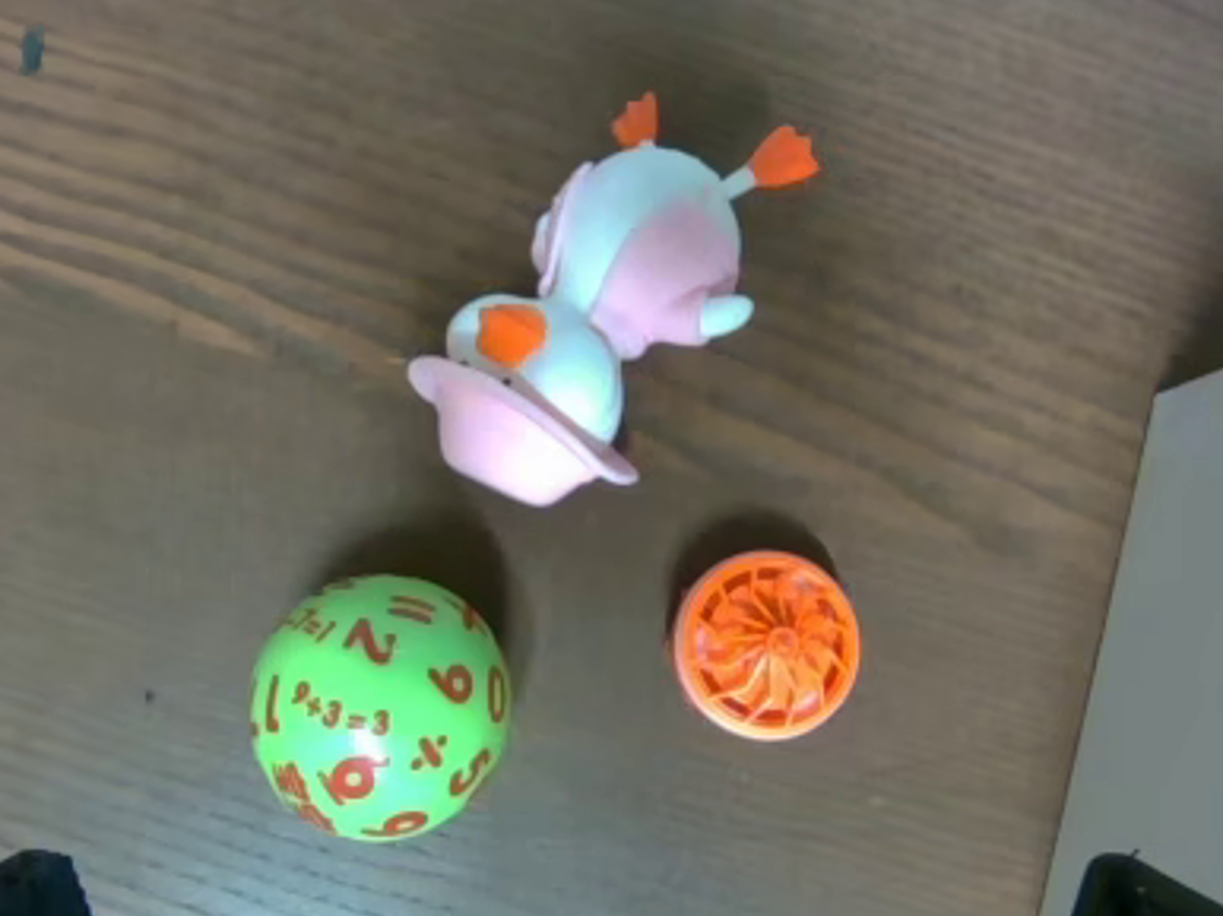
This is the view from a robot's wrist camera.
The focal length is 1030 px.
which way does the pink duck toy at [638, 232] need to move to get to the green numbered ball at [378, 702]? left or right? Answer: Left.
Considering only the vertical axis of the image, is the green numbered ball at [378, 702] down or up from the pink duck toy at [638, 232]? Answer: Down.
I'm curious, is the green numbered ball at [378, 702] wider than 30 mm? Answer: Yes.
